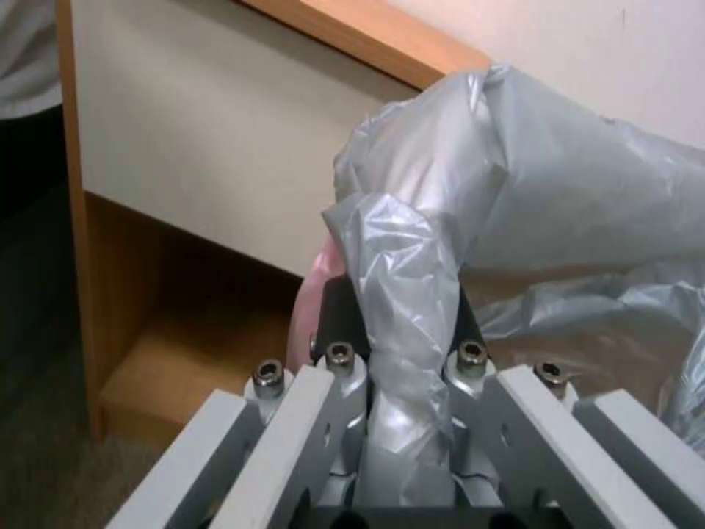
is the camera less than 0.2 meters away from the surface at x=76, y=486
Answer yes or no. no
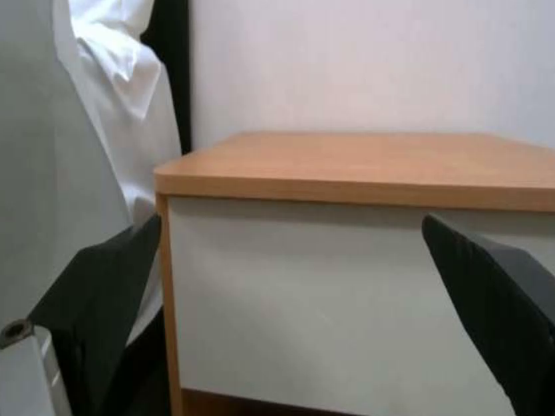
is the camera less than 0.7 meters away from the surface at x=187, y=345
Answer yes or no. yes
